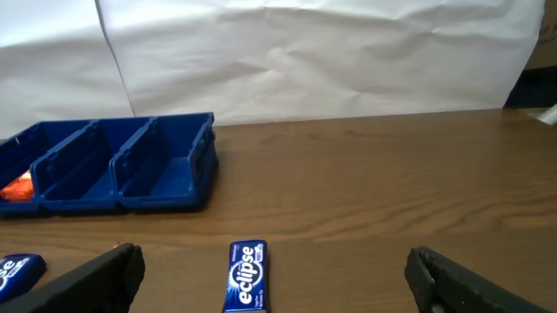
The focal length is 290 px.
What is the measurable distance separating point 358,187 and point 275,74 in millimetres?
289

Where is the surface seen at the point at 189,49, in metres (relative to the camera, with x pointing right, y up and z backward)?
(-0.164, 0.206, -0.534)

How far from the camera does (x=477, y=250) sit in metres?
0.296

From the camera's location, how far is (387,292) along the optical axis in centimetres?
26.2

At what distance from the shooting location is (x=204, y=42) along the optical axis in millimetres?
528

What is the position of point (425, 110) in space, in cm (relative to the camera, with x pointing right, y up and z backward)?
(32.7, 10.7, -62.5)

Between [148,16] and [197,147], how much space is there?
29.8 cm

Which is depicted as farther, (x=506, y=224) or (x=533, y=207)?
(x=533, y=207)

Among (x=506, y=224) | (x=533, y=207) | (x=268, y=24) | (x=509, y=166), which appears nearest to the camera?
(x=506, y=224)

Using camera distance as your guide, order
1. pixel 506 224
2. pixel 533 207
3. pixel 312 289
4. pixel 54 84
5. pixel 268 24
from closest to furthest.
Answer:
1. pixel 312 289
2. pixel 506 224
3. pixel 533 207
4. pixel 268 24
5. pixel 54 84

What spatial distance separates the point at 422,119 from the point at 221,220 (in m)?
0.469

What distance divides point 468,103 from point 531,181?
0.925 feet

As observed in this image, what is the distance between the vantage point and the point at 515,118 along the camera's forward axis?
57.4 centimetres

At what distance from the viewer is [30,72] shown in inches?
21.53

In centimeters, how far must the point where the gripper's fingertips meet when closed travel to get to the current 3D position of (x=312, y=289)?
19.7

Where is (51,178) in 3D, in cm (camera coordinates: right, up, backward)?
(-29.1, -2.5, -36.5)

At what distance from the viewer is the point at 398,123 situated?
58.7 cm

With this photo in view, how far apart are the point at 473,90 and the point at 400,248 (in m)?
0.481

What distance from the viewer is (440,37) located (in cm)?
54.6

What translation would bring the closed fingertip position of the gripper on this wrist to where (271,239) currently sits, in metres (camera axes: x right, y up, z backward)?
(-0.006, -0.062, -0.228)

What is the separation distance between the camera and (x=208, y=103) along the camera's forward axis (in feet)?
1.939

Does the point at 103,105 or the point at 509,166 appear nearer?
the point at 509,166

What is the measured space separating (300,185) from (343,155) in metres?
0.115

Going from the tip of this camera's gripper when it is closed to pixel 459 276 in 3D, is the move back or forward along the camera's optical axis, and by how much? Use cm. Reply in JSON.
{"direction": "back", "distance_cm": 2.5}

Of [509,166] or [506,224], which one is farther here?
[509,166]

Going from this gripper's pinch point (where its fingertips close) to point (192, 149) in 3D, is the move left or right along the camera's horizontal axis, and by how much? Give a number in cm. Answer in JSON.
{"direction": "left", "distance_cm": 10.6}

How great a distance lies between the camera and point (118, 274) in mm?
83
